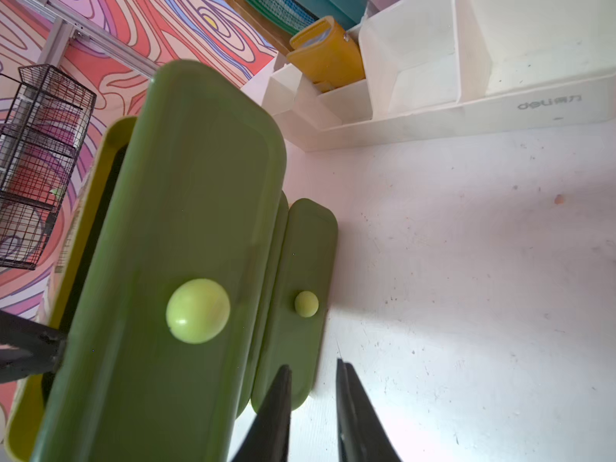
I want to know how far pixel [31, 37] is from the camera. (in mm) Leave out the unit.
606
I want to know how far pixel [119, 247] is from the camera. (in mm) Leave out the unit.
111
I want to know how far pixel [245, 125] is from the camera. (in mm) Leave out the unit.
144
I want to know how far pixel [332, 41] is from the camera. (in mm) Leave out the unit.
223
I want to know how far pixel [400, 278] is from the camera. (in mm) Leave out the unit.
241
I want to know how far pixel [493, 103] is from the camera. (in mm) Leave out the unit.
182
